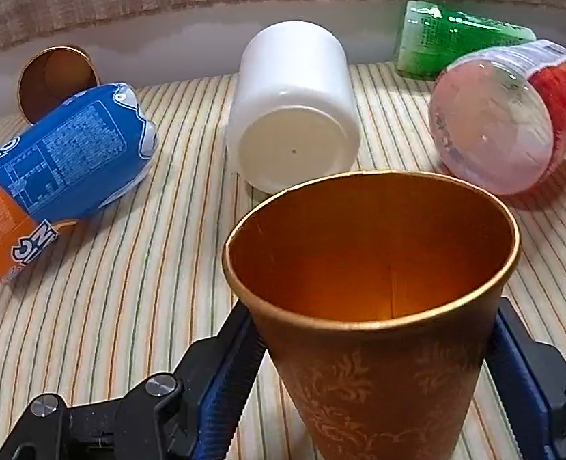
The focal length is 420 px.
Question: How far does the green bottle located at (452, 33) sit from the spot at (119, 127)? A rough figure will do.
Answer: 259 mm.

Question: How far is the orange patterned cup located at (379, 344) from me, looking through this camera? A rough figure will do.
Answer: 74 mm.

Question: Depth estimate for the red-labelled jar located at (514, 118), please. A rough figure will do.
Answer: 183 mm.

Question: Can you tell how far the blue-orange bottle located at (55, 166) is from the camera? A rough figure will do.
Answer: 191 mm.

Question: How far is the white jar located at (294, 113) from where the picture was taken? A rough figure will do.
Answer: 192 mm.

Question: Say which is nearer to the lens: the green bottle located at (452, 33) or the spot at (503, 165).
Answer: The spot at (503, 165).

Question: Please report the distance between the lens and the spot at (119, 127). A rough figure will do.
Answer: 210 mm.

